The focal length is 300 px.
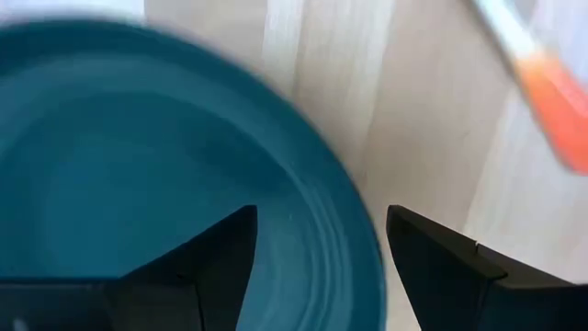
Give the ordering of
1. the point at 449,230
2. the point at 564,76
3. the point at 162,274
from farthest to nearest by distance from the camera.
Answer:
1. the point at 564,76
2. the point at 449,230
3. the point at 162,274

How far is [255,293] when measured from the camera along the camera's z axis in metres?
0.14

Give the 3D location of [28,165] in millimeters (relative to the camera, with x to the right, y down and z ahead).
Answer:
(-120, -2, 131)

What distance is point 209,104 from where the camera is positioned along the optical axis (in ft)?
0.40

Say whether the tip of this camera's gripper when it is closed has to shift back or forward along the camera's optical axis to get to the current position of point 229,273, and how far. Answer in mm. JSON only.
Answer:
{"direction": "back", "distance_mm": 34}

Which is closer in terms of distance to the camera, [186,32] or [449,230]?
[449,230]

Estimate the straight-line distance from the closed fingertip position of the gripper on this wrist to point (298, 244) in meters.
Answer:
0.03

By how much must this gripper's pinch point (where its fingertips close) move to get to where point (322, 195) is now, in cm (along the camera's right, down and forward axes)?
(0.1, -0.8, 1.8)

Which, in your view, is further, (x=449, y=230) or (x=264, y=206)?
(x=264, y=206)

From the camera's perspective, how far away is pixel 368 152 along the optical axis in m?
0.12

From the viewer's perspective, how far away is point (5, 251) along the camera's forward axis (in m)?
0.14

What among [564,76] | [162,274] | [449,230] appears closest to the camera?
[162,274]

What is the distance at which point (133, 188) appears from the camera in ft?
0.44

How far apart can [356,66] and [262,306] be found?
0.12 m

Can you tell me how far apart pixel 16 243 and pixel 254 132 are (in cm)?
12.8

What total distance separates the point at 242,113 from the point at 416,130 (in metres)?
0.07

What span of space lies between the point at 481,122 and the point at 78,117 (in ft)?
0.55

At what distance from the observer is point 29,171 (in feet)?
0.43

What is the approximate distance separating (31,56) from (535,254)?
0.23m

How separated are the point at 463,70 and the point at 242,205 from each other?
106 millimetres

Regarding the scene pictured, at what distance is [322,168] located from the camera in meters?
0.12

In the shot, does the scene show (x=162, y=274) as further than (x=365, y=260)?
No

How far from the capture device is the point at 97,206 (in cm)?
13.7

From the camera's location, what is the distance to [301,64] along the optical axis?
4.65 inches

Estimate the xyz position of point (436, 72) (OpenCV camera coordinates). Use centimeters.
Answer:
(5.4, -3.7, 11.4)

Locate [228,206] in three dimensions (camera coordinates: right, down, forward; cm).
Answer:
(-3.1, 1.7, 13.3)

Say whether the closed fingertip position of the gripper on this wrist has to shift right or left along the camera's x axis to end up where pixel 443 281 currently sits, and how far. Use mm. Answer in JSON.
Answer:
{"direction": "right", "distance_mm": 26}
